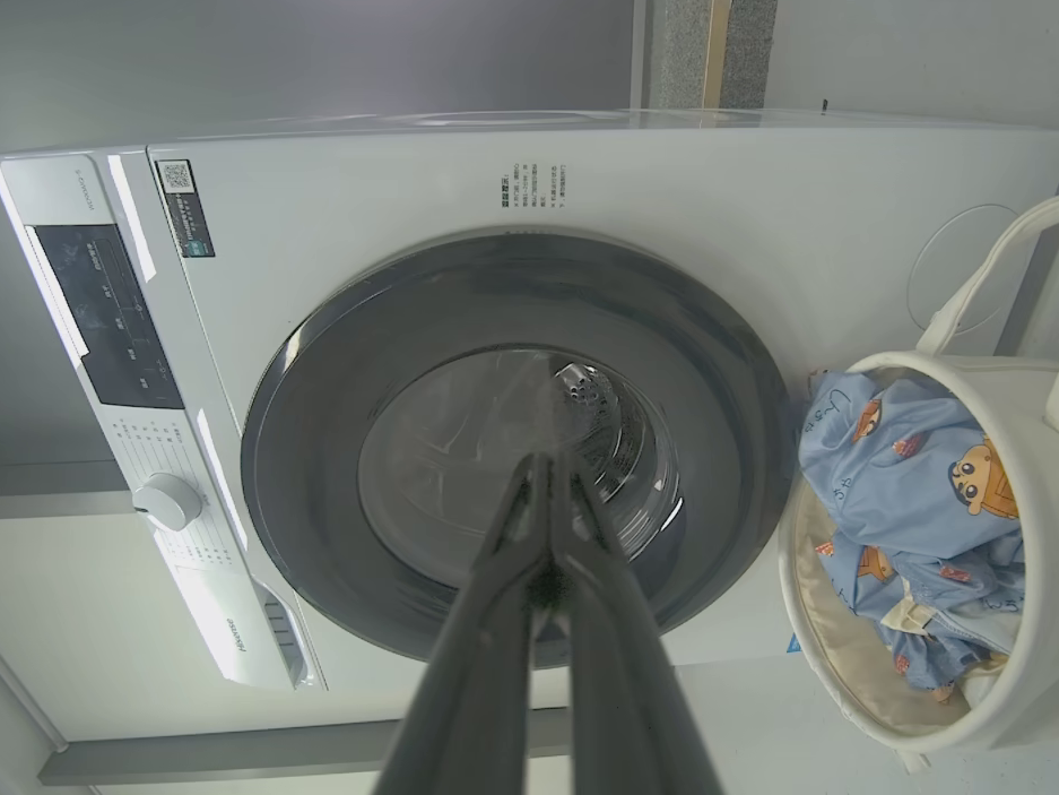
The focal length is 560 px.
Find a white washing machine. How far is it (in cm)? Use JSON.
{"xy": [373, 301], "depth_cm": 37.1}
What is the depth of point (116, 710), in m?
1.52
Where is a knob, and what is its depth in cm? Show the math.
Position in the image: (167, 499)
Edge pixels: (145, 484), (191, 520)
Size in the image = √((191 - 145)² + (520 - 484)²) = 58 px
Physical size ≈ 4.9 cm
Distance from the camera = focal length · physical size / size in the image = 560 · 4.9 / 58 = 47.3 cm
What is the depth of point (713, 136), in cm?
38.9
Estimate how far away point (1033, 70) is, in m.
0.47
